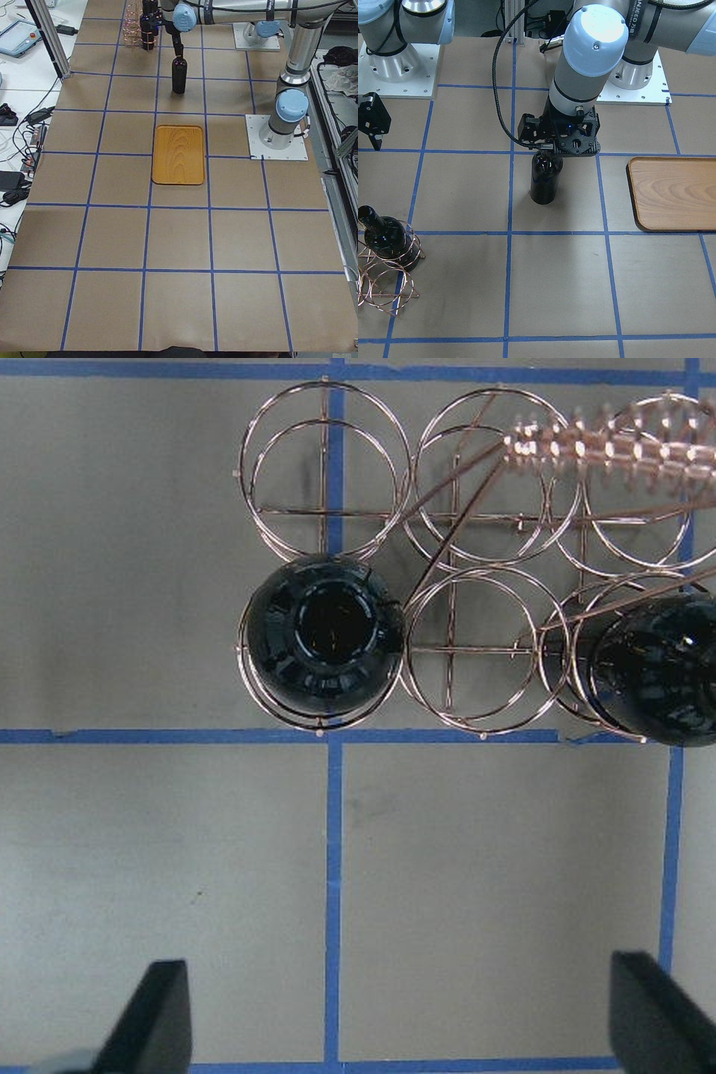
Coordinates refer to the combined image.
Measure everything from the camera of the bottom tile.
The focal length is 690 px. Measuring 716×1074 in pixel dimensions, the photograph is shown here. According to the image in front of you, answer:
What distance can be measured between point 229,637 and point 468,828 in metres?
0.209

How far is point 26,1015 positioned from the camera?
479 mm

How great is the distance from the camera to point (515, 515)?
0.462m

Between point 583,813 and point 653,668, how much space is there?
196mm

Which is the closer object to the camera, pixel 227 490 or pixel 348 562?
pixel 348 562

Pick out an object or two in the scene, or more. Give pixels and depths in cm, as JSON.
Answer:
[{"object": "basket", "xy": [474, 664], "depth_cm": 47.3}]

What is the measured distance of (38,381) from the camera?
17.32 inches

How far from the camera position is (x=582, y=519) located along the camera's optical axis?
0.458 meters

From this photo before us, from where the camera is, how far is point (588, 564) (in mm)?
468

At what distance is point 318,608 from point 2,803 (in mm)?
303

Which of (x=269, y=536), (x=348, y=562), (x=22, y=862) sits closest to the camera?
(x=348, y=562)

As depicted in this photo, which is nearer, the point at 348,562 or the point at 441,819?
the point at 348,562

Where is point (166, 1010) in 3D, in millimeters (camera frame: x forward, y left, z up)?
(126, 35, -54)

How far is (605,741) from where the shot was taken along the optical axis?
0.483 metres

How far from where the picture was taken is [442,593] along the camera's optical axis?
0.465m

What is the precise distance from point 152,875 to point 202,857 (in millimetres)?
36

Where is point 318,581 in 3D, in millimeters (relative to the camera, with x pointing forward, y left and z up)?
(292, 17, 57)

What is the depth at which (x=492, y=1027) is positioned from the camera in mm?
497
